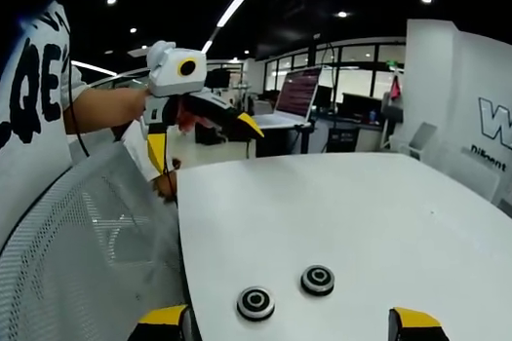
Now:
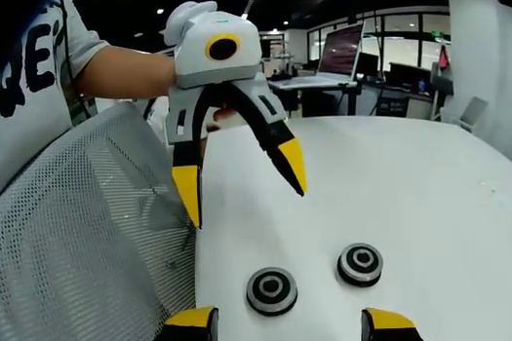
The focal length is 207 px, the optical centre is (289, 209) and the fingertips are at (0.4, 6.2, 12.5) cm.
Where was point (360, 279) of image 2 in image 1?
[318, 290]
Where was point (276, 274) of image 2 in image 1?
[258, 291]
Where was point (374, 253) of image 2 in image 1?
[327, 272]
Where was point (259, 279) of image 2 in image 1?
[247, 294]
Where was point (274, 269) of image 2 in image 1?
[256, 287]
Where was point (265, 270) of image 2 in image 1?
[250, 288]
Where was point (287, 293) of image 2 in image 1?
[268, 303]
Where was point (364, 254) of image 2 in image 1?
[319, 273]
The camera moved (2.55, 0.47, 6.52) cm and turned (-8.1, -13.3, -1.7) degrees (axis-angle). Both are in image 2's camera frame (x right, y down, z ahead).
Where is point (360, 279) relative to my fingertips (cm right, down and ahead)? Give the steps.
Same point in image 1: (318, 290)
Lens distortion: small
Without the rotation = (318, 290) rotated by (8.1, 13.3, 1.7) degrees = (365, 263)
Parallax in y = 263 − 279 = -16 px
Pixels from centre = 263 − 209 = 54 px
Depth = (focal length × move down − pixels from centre × move ahead) / parallax = (207 × 0.47 − 54 × 6.52) / (-16) = (97.29 − 352.08) / (-16) = -254.79 / (-16) = 15.9 cm
Right of the camera ≈ 5.9 cm
Down from the camera ≈ 5.8 cm
From the fingertips = (right, down, depth) − fingertips = (5.9, 5.8, 15.9) − (0.4, 6.2, 12.5) = (5.5, -0.4, 3.4) cm
If I closed now, would that point be between the fingertips? no
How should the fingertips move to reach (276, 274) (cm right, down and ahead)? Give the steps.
Same point in image 1: (258, 291)
Lens distortion: too large to triangulate
Depth ≈ 17.2 cm
Right of the camera ≈ -1.1 cm
Down from the camera ≈ 5.6 cm
From the fingertips = (right, down, depth) − fingertips = (-1.1, 5.6, 17.2) − (0.4, 6.2, 12.5) = (-1.5, -0.6, 4.7) cm
If I closed now, would that point be between the fingertips? no
